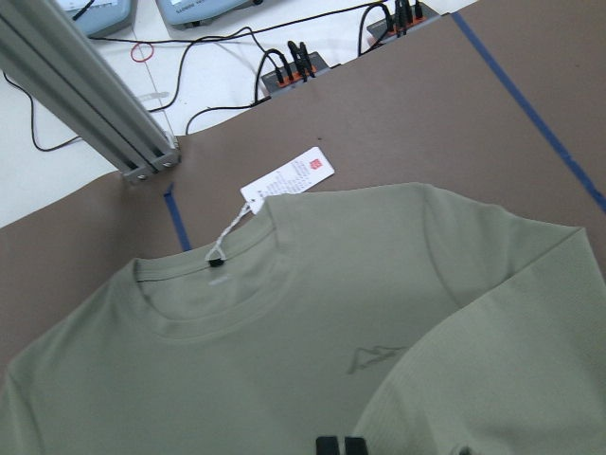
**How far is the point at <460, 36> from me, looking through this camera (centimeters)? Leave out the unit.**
51.5

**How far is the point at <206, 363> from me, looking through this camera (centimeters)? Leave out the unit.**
42.9

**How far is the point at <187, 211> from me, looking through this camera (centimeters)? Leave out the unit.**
49.1

